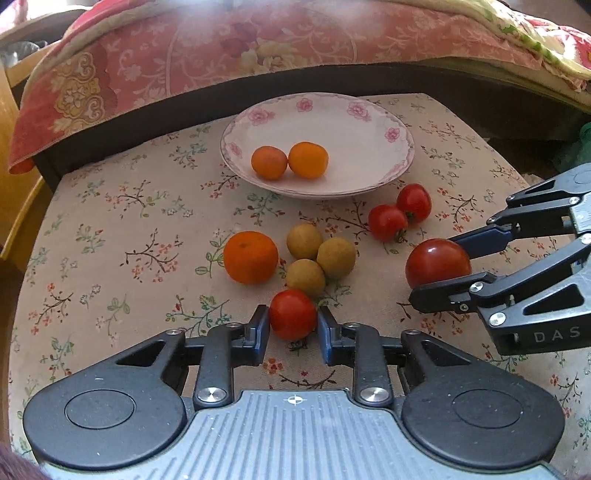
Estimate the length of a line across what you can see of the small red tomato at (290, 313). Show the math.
Actual size ≈ 2.8 cm
Endpoints: (280, 292), (303, 337)
Apparent size = sqrt((303 - 280)^2 + (337 - 292)^2) = 51 px
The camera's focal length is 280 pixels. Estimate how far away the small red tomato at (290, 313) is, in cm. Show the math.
Distance from the camera = focal length * actual size / apparent size = 280 * 2.8 / 51 = 15.4 cm
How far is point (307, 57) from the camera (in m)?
0.294
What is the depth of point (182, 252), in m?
0.206
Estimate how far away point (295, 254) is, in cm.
19.0
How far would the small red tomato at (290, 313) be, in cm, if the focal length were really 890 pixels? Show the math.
Distance from the camera = focal length * actual size / apparent size = 890 * 2.8 / 51 = 48.9 cm
